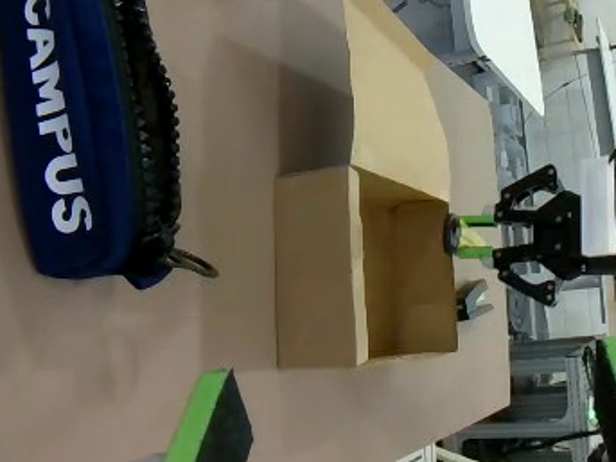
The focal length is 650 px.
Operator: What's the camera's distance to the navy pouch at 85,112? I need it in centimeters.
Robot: approximately 35.2cm
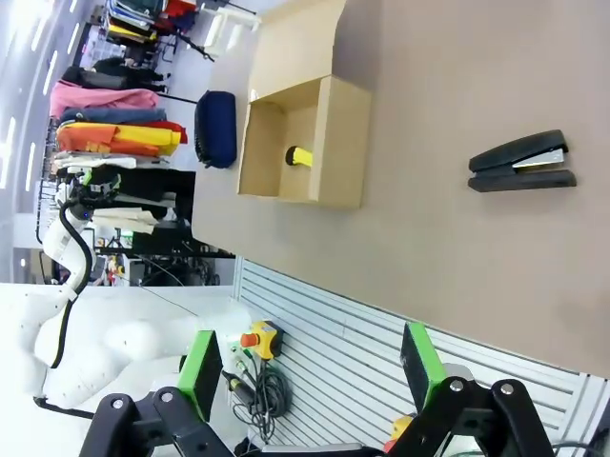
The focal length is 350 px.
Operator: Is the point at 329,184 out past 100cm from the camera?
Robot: no
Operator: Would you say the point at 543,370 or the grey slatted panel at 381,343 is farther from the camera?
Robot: the grey slatted panel at 381,343
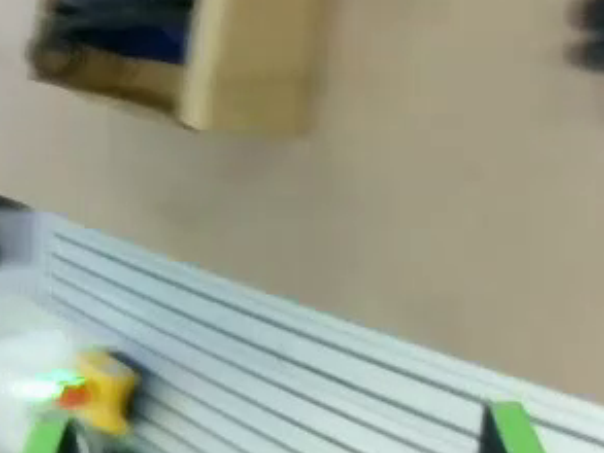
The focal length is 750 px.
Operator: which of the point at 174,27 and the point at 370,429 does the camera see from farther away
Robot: the point at 370,429
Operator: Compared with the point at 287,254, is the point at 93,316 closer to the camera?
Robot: no
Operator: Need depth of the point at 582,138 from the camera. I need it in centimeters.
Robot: approximately 36.6cm
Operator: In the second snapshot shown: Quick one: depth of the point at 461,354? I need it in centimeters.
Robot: approximately 50.1cm
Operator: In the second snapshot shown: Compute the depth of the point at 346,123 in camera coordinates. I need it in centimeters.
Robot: approximately 47.1cm
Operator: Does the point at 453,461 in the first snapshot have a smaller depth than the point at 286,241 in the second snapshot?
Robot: no
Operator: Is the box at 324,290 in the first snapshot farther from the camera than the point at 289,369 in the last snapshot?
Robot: no
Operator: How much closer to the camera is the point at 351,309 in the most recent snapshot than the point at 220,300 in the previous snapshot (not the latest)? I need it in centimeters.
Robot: 177.0cm
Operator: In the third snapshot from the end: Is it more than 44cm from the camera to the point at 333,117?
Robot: yes
